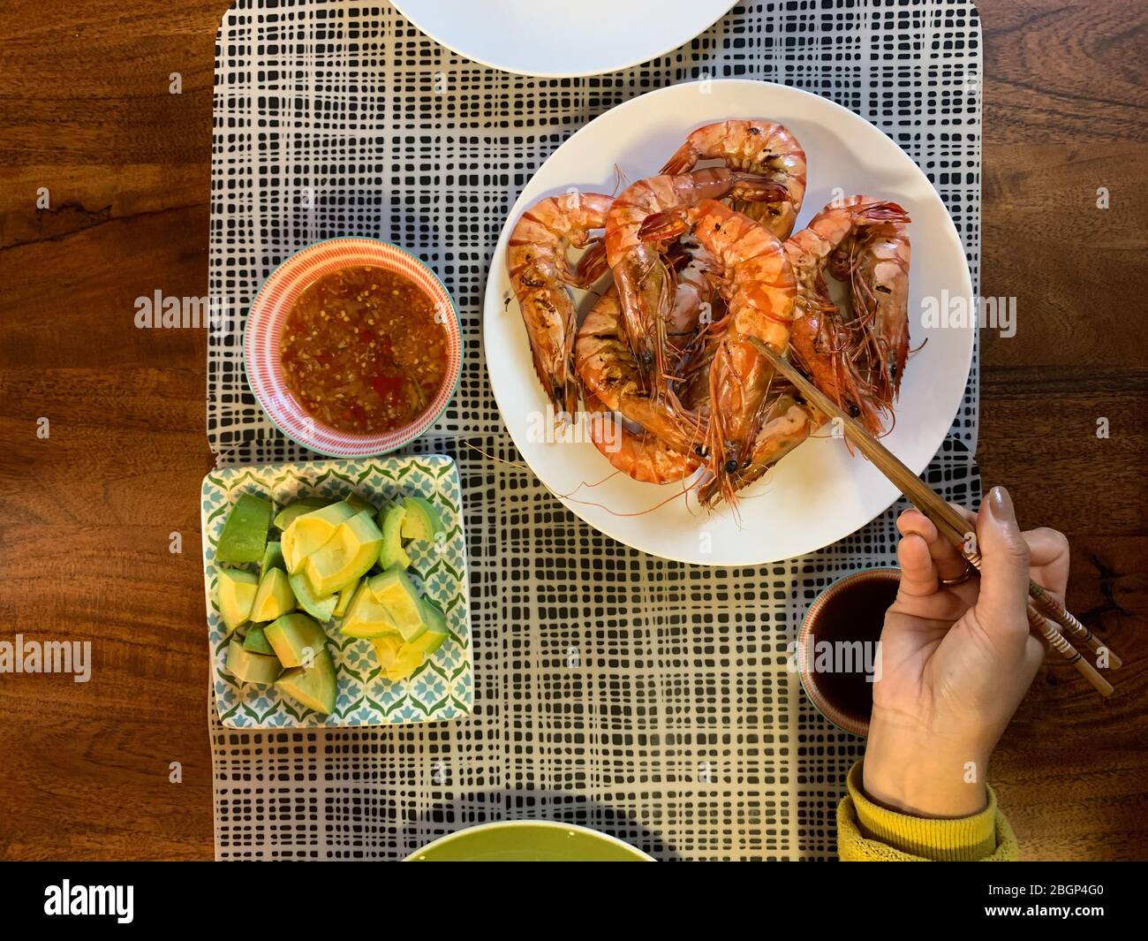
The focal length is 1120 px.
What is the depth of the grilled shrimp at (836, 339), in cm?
59.7
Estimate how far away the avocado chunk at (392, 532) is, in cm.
60.7
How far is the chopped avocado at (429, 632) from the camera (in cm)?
61.3
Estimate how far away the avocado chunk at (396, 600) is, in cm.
60.0
